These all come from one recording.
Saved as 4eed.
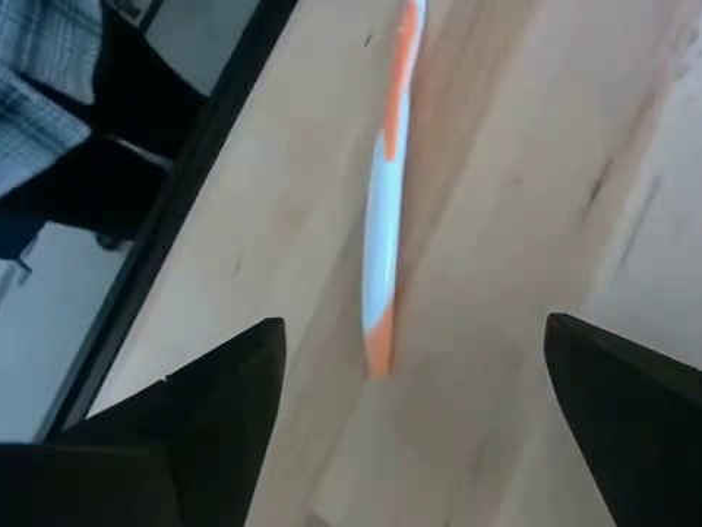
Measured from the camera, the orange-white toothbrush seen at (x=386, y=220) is 0.132 metres away.
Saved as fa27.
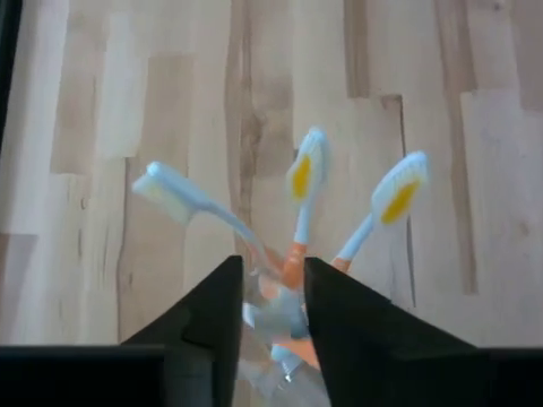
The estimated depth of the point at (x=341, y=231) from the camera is 0.288 metres.
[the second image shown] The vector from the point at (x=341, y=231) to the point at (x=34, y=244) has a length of 0.261 metres.
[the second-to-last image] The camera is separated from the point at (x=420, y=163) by 0.142 metres.
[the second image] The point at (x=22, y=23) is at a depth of 0.346 metres.
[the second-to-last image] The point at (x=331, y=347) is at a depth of 0.139 metres.
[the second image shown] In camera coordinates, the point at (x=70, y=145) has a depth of 0.318 metres.
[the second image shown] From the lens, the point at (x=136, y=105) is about 0.321 metres away.
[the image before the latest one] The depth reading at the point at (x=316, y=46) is 0.177 metres.
